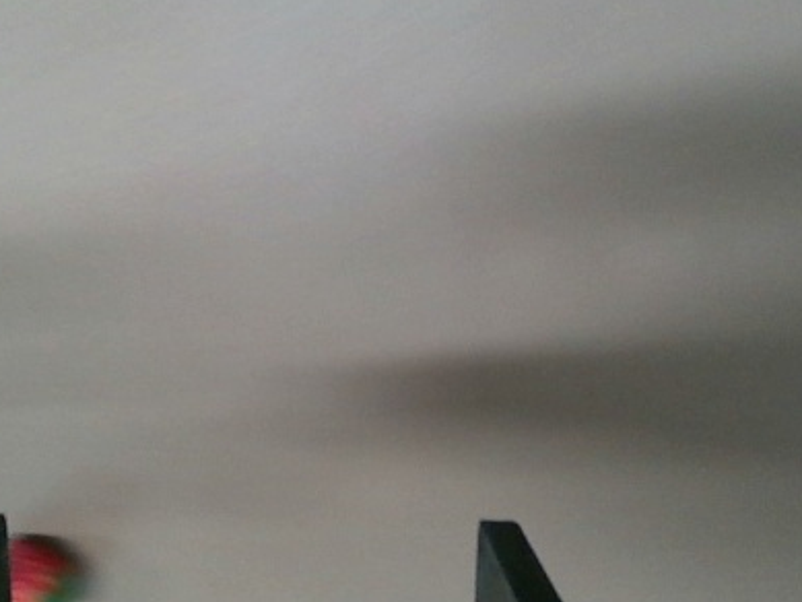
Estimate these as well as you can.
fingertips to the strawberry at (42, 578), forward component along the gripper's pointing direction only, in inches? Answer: roughly 5.9 in
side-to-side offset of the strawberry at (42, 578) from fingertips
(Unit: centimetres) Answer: left: 9.4 cm
